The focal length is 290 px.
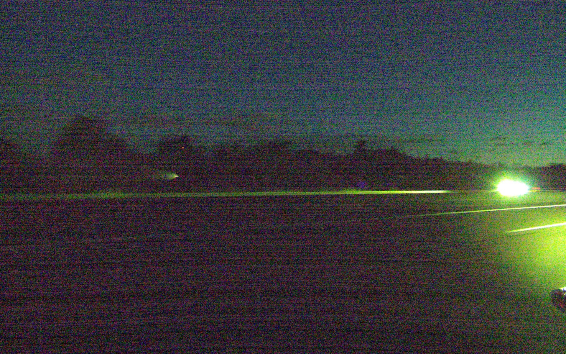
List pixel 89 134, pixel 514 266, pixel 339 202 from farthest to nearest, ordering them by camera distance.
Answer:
pixel 89 134 → pixel 339 202 → pixel 514 266

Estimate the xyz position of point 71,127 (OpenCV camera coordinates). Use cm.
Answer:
(-5299, -1226, 7206)

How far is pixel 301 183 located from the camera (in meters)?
39.1

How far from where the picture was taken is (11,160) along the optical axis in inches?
924

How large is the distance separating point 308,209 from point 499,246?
670 cm

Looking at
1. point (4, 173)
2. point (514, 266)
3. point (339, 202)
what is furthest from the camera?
point (4, 173)

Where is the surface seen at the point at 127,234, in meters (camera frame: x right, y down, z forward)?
(-3.85, 1.31, 7.06)

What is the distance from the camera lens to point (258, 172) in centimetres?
3420

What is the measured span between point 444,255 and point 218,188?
27.6 meters

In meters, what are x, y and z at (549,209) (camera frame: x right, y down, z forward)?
(14.76, 1.60, 16.20)

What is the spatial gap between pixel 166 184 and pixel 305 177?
18.0 meters

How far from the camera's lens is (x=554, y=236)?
7995 millimetres

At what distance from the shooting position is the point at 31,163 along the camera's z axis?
24.6 metres

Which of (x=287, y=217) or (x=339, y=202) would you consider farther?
(x=339, y=202)

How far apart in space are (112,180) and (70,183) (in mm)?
3179

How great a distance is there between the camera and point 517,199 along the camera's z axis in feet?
70.4

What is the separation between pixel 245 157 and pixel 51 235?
27.9 metres

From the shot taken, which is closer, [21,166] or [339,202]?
[339,202]

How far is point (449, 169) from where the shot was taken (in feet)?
182

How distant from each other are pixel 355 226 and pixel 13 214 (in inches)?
368

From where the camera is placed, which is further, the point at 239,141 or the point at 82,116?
the point at 82,116

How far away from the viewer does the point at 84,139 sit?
231 feet

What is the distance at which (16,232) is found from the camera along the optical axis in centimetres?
735
